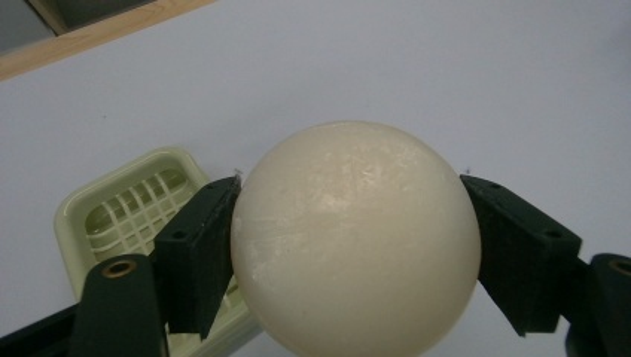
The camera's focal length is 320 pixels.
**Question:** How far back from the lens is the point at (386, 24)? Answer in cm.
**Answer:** 30.9

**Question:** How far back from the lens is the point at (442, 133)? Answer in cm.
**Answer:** 24.8

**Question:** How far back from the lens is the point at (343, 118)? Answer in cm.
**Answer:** 25.6

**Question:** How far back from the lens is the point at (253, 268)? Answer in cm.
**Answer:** 7.5

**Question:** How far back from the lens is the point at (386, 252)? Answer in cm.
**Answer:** 7.2

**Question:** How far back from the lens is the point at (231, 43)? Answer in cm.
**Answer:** 29.9

